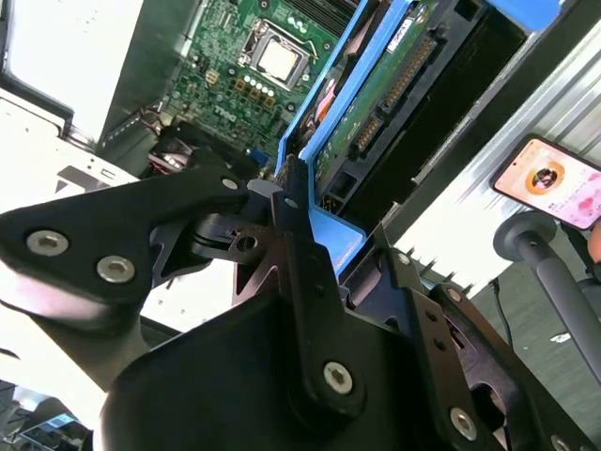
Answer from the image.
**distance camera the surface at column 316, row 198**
14.4 cm

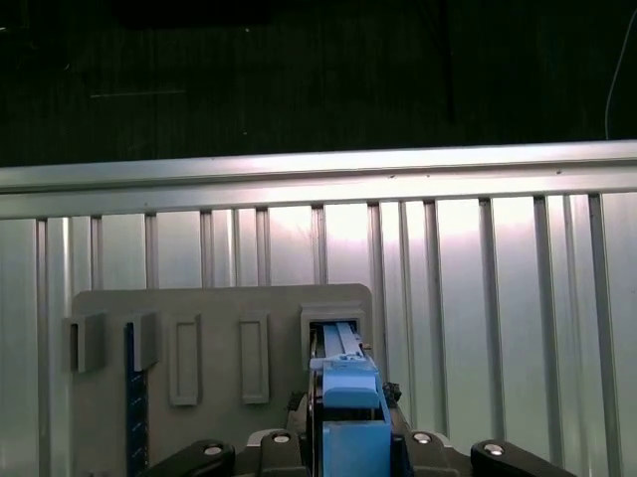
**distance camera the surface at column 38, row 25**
106.9 cm

